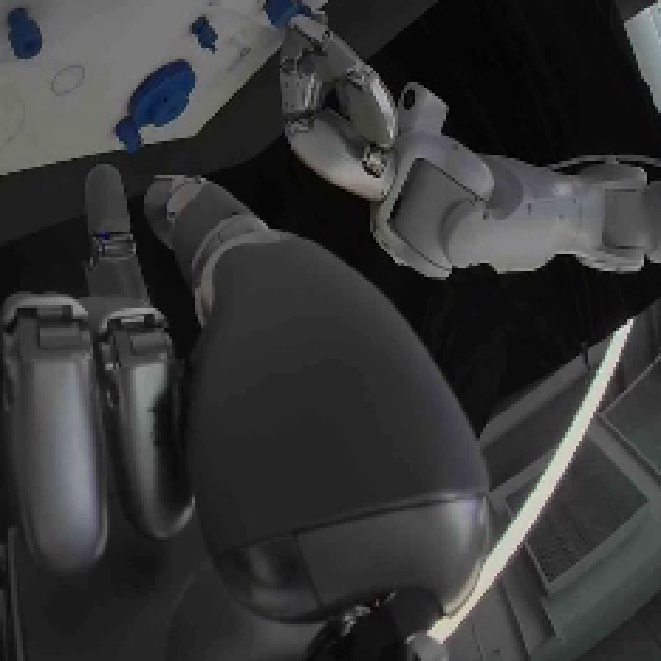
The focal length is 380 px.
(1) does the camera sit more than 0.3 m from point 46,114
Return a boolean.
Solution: False
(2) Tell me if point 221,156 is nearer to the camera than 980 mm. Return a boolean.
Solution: True
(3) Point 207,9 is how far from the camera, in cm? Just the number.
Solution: 20.6
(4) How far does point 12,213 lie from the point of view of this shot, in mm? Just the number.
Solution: 244
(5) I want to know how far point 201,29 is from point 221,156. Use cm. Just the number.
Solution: 39.4
